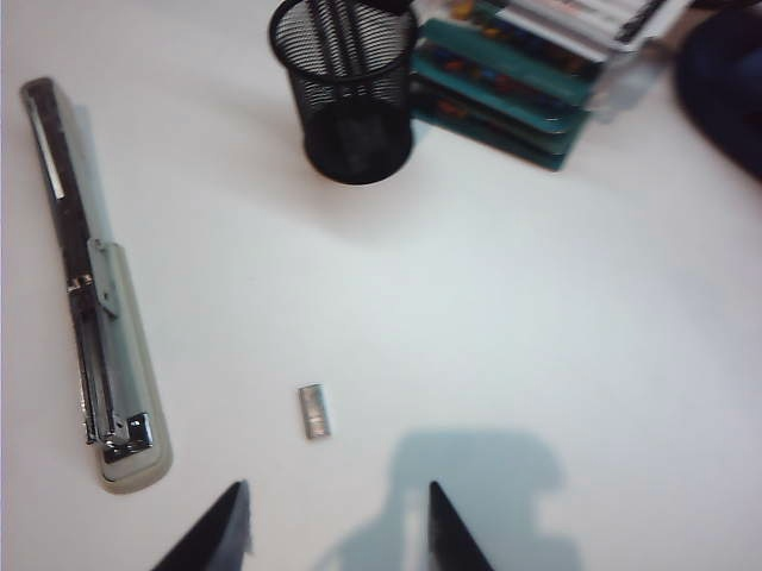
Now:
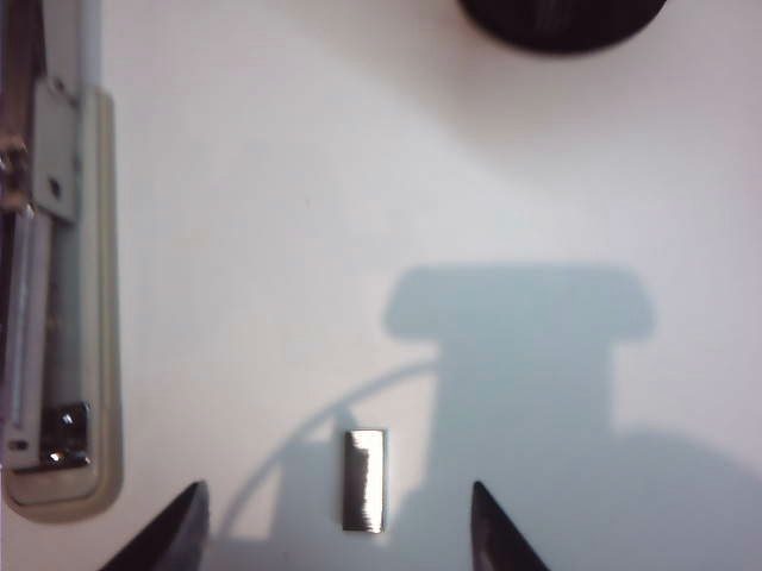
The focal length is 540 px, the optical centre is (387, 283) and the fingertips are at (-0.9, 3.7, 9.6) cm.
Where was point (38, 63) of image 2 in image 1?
[84, 232]
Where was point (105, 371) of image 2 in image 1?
[152, 394]
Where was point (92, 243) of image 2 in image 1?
[130, 325]
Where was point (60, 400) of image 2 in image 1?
[128, 414]
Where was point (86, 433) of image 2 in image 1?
[147, 429]
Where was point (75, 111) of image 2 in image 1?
[104, 255]
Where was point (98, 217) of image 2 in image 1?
[129, 310]
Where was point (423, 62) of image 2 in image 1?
[297, 196]
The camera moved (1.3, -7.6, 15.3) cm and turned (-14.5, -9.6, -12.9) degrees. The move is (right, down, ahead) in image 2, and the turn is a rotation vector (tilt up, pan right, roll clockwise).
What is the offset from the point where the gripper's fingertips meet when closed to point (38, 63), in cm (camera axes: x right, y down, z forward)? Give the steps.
In image 1: (84, 232)
Lens distortion: small
With the camera's turn undone = (84, 232) rotated by (14.5, 9.6, 12.9) degrees = (210, 40)
Disparity in x = 210 - 38 = 172 px
Pixels from centre = 210 - 387 = -177 px
Depth = (focal length · move right - pixels from centre · move ahead) / disparity = (540 · 1.3 - (-177) · 15.3) / 172 = (702 - (-2708.1)) / 172 = 3410.1 / 172 = 19.8 cm
Right of the camera = (x - centre x) · depth / focal length = (38 - 387) · 19.8 / 540 = -12.8 cm
Down from the camera = (y - centre y) · depth / focal length = (63 - 283) · 19.8 / 540 = -8.1 cm
From the fingertips = (right, down, depth) - fingertips = (-12.8, -8.1, 19.8) - (-0.9, 3.7, 9.6) = (-11.9, -11.8, 10.2) cm
Would closing now pinch that exact spot? no
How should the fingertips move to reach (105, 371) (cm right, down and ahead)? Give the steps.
In image 1: (152, 394)
Lens distortion: small
With the camera's turn undone = (152, 394) rotated by (14.5, 9.6, 12.9) degrees = (252, 213)
Disparity in y = 213 - 371 = -158 px
Pixels from centre = 213 - 283 = -70 px
Depth = (focal length · move down - pixels from centre · move ahead) / disparity = (540 · (-7.6) - (-70) · 15.3) / (-158) = (-4104 - (-1071)) / (-158) = -3033 / (-158) = 19.2 cm
Right of the camera = (x - centre x) · depth / focal length = (105 - 387) · 19.2 / 540 = -10.0 cm
Down from the camera = (y - centre y) · depth / focal length = (371 - 283) · 19.2 / 540 = 3.1 cm
From the fingertips = (right, down, depth) - fingertips = (-10.0, 3.1, 19.2) - (-0.9, 3.7, 9.6) = (-9.1, -0.6, 9.6) cm
Would closing now pinch that exact spot? no
